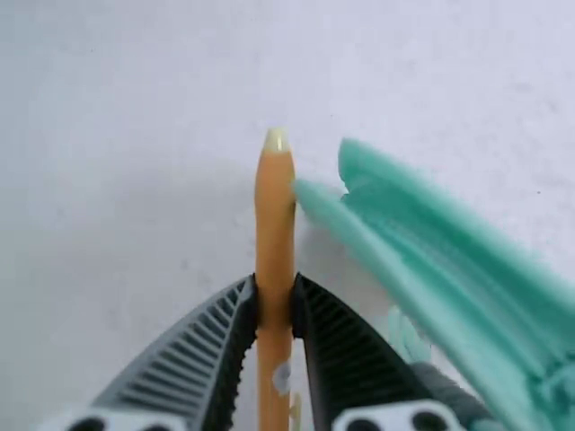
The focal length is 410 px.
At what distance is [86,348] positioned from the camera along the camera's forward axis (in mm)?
270

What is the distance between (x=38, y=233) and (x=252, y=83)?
0.167 m

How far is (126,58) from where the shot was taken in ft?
0.822

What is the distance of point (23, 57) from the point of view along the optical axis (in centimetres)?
25.3

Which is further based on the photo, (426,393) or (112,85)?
(112,85)

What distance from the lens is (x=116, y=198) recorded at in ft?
0.850

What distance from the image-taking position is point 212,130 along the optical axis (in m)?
0.252

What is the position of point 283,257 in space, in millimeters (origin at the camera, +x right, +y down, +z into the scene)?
(2, 14, 123)

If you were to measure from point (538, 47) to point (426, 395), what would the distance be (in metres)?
0.242

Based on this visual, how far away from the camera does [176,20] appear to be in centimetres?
24.8

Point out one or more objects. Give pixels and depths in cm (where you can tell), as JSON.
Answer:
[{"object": "teal pouch", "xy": [431, 260]}, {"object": "orange pen", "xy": [274, 206], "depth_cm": 11.9}]

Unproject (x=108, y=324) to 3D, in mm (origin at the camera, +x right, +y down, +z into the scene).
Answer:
(-111, 75, 268)

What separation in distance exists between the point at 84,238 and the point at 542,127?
0.948ft

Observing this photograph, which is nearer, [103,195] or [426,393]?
[426,393]

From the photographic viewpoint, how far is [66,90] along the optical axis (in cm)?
25.4

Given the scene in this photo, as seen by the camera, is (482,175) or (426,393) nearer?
(426,393)

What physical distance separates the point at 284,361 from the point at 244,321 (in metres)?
0.032

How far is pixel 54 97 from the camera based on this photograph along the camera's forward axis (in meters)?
0.255
